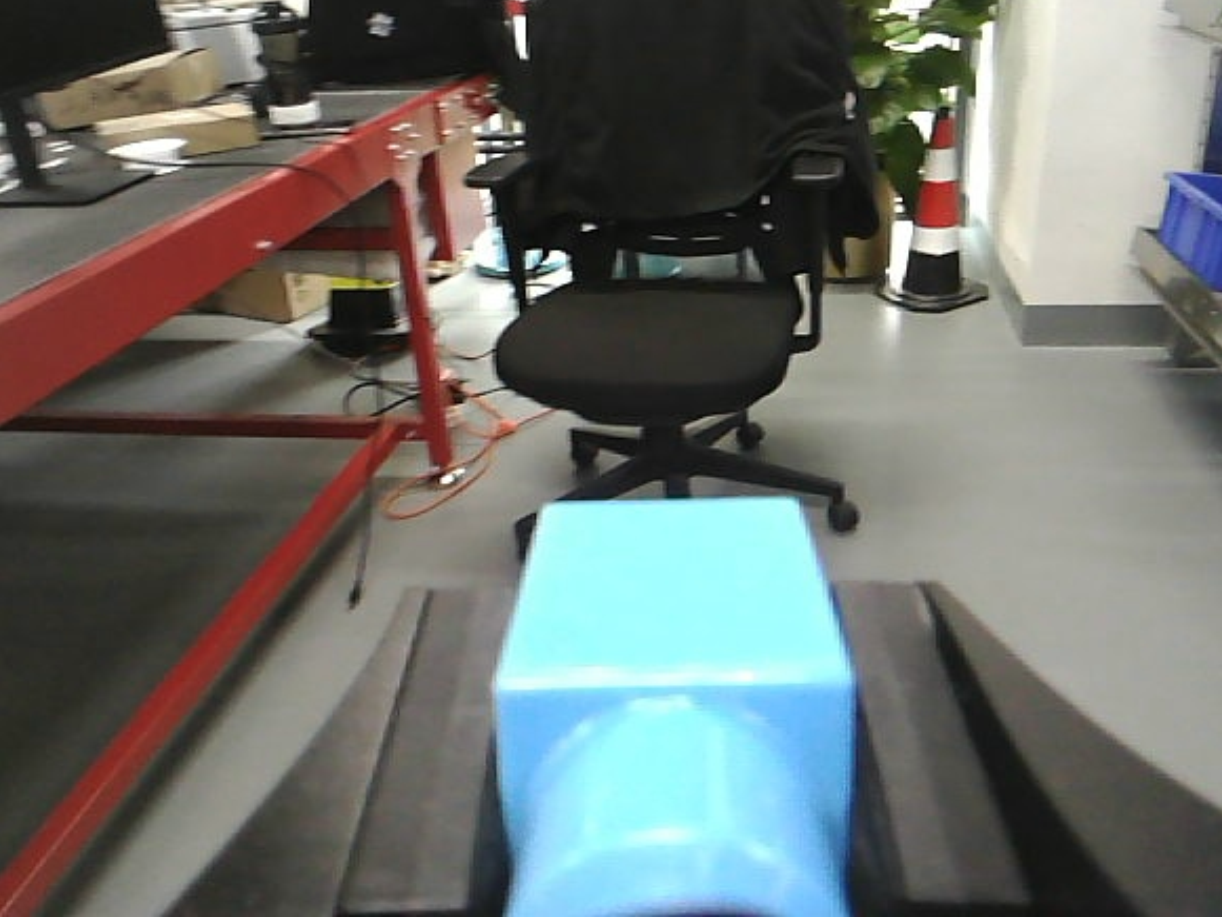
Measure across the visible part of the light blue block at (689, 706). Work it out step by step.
True size ≈ 3.0 cm
Endpoints: (495, 706), (857, 706)
Apparent size = 857 - 495 = 362 px
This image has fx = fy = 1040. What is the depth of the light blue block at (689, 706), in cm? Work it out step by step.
Depth = focal length · true size / apparent size = 1040 · 3.0 / 362 = 8.6 cm
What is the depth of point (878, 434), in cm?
225.9
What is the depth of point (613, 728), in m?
0.081
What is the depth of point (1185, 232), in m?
2.090
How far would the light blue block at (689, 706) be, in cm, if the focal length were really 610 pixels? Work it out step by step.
Depth = focal length · true size / apparent size = 610 · 3.0 / 362 = 5.1 cm
